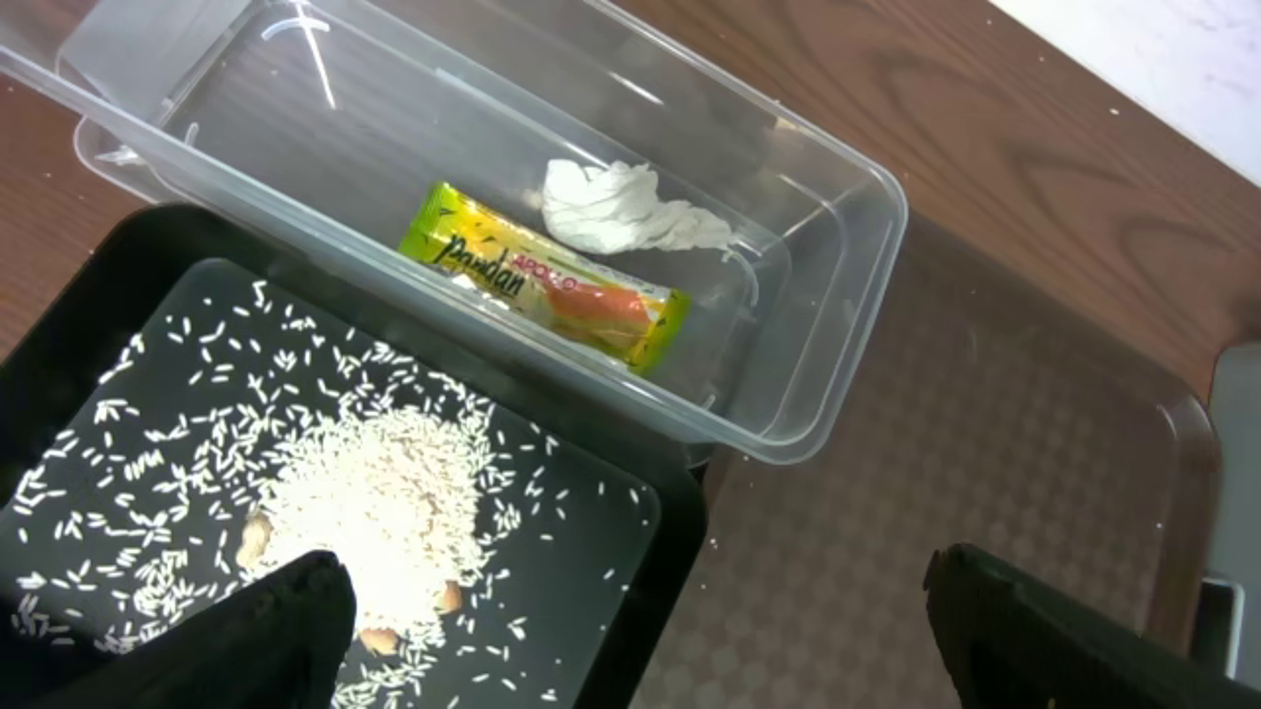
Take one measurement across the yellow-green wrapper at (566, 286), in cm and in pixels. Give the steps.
Physical size ~ 13.4 cm
Edges: (420, 213), (673, 340)
Size in the image = sqrt((673 - 420)**2 + (340 - 213)**2) = 283 px
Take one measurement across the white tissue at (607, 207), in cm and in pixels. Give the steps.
Physical size ~ 8.3 cm
Edges: (542, 205), (707, 211)
Size in the image = sqrt((707 - 542)**2 + (211 - 205)**2) = 165 px
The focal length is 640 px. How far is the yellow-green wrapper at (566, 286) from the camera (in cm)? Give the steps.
Depth = focal length * physical size / size in the image = 640 * 13.4 / 283 = 30.3 cm
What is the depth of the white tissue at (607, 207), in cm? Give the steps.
Depth = focal length * physical size / size in the image = 640 * 8.3 / 165 = 32.2 cm
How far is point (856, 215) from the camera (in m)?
0.28
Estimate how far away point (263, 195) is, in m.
0.20
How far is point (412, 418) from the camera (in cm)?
29.6
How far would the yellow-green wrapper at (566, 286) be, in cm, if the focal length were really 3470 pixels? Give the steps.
Depth = focal length * physical size / size in the image = 3470 * 13.4 / 283 = 164.3 cm
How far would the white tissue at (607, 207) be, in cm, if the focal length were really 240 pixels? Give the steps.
Depth = focal length * physical size / size in the image = 240 * 8.3 / 165 = 12.1 cm
